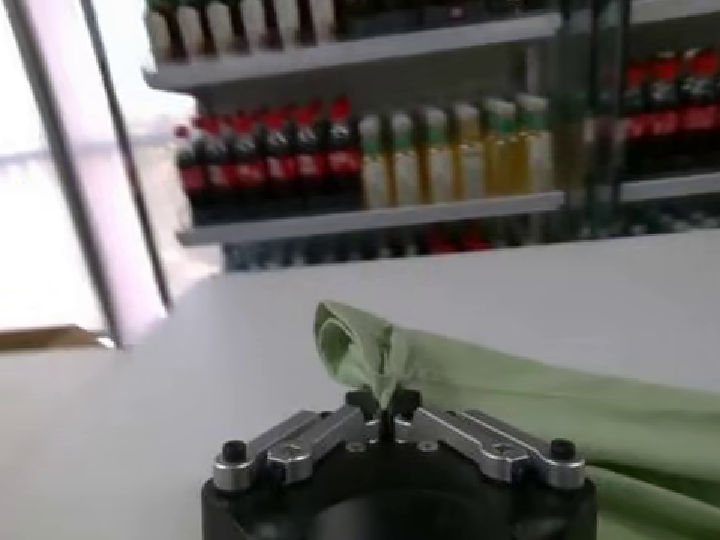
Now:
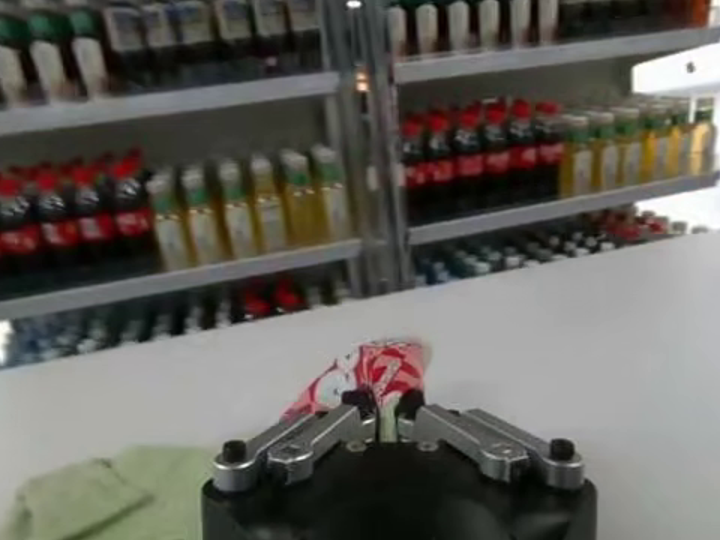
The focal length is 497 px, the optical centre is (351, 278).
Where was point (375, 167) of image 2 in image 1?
[592, 117]
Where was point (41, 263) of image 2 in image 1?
[263, 194]
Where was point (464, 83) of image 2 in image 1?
[695, 25]
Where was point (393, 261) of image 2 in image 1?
[596, 218]
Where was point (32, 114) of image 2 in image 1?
[269, 60]
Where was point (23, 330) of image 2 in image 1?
[233, 254]
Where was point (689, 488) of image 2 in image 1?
out of view
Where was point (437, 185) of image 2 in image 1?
[655, 139]
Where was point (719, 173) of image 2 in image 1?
out of view
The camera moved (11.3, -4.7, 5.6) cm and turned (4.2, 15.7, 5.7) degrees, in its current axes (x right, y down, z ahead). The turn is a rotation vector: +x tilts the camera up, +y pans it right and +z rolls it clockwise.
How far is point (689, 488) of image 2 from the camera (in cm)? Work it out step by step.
Match in image 1: out of view, so can't triangulate
Depth ≈ 28.3 cm
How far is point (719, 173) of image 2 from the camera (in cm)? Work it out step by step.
Match in image 1: out of view, so can't triangulate
Depth ≈ 129.0 cm
